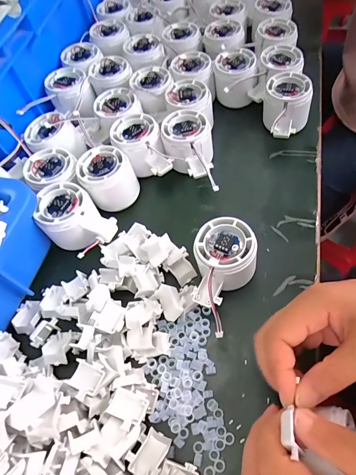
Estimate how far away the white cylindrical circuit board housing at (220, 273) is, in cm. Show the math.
Edges: (220, 217), (220, 338)
Actual size: about 11.5 cm
Apparent size = 338 - 217 = 121 px
Focal length: about 310 px
Depth = focal length * actual size / apparent size = 310 * 11.5 / 121 = 29.5 cm
